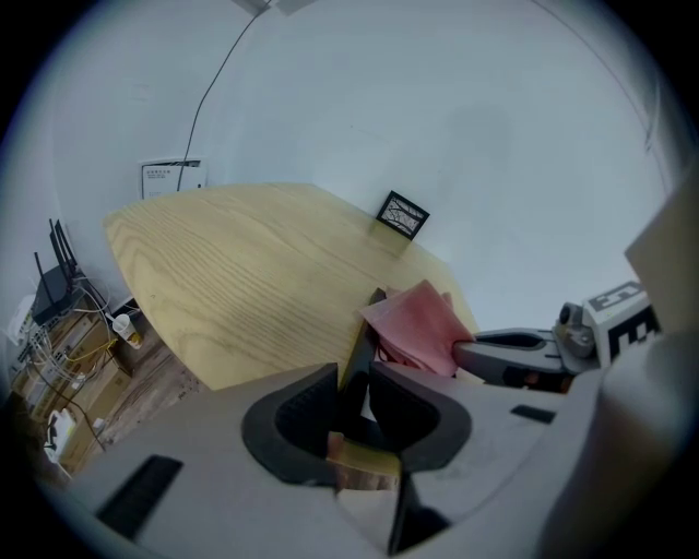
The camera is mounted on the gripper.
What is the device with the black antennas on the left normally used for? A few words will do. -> Providing a wireless internet connection
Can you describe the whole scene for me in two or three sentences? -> A wide fisheye view shows a light wood-grain tabletop against a plain pale wall, with gripper parts in the foreground and a pink cloth near the table's edge. A small black-framed item with a black and white pattern stands at the back of the table. Off to the left, near the floor, there are cardboard boxes, tangled cables, a device with black antennas and a paper cup.
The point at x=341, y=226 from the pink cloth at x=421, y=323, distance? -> 25.6 cm.
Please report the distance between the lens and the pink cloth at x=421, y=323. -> 15.6 cm.
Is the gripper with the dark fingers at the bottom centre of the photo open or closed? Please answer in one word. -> Open
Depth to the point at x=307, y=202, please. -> 36.6 cm.
